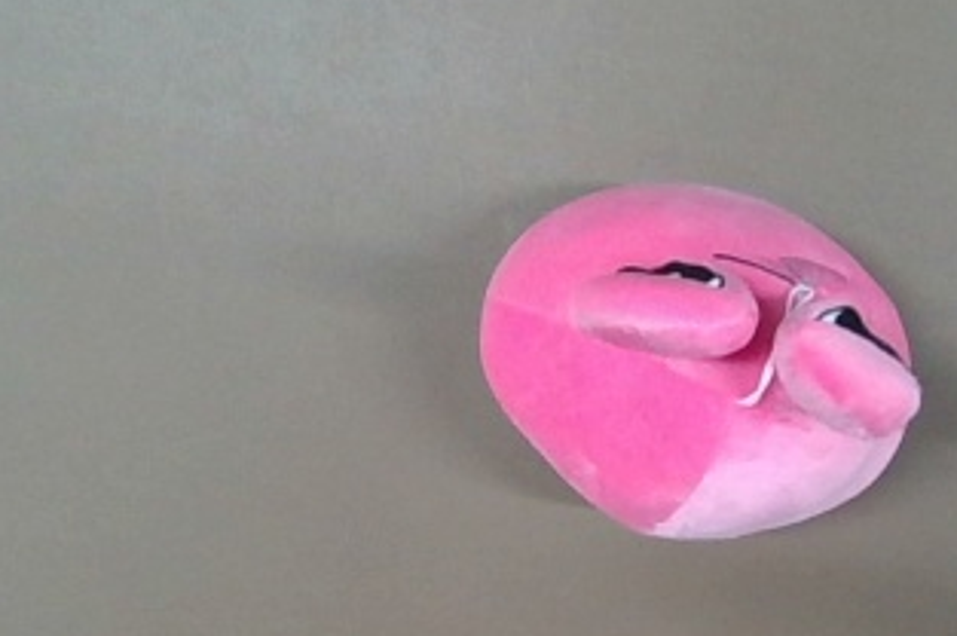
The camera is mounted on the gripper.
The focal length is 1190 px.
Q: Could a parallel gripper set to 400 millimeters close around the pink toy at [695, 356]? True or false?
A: true
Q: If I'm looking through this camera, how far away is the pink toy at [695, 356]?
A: 404 millimeters
